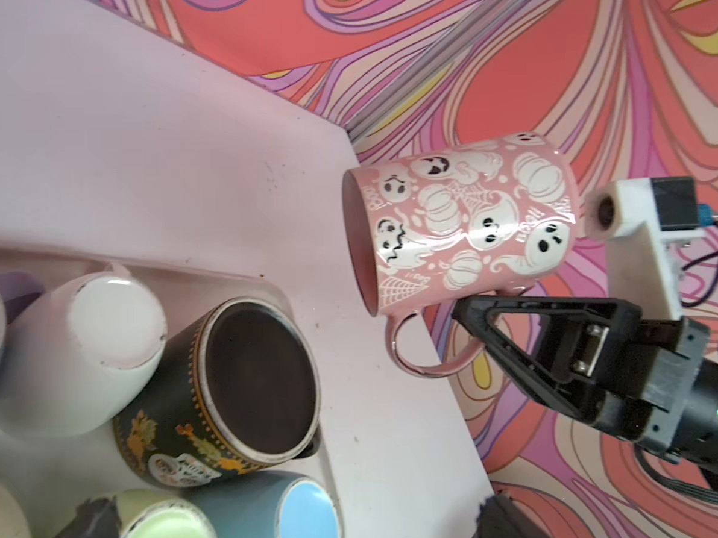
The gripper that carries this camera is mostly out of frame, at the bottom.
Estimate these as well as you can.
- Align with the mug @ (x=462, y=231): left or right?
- right
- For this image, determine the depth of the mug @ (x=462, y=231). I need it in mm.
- roughly 219 millimeters
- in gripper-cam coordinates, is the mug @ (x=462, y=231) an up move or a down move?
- up
